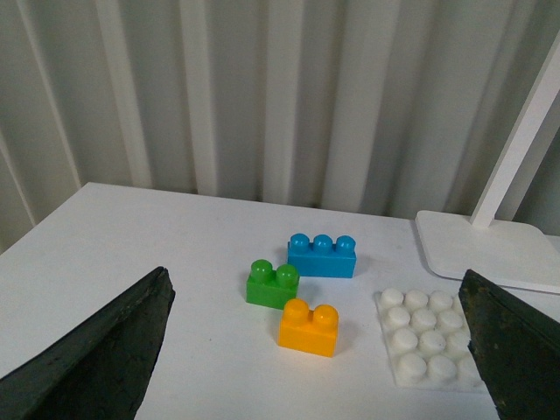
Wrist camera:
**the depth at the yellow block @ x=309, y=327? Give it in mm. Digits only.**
387

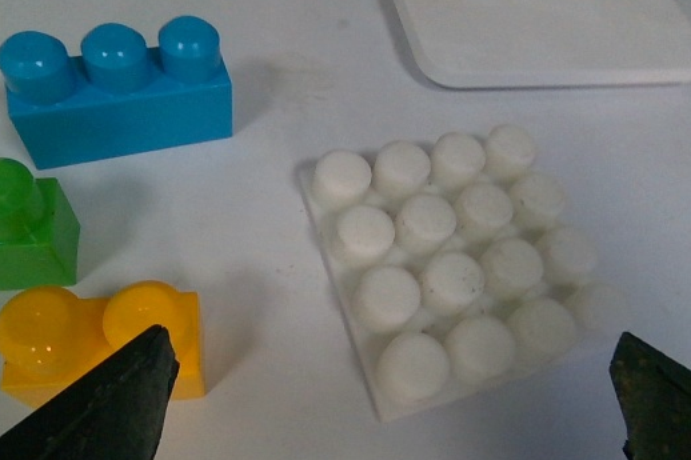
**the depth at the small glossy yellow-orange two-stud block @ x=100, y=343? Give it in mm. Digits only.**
178

